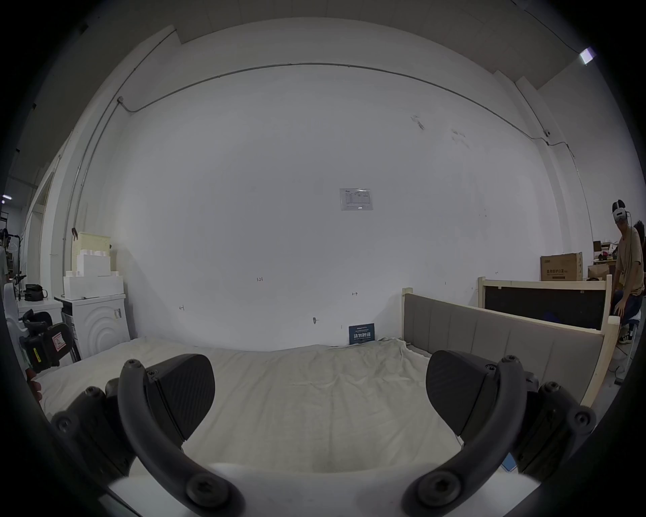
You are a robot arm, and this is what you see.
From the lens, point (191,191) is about 3.9 ft away.
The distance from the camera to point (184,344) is 3.5 ft.
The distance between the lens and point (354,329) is 4.0 ft.
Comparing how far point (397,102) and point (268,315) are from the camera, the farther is point (397,102).
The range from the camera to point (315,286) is 4.0 ft.
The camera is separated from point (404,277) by 4.2 ft.
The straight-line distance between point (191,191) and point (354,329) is 5.2 ft.
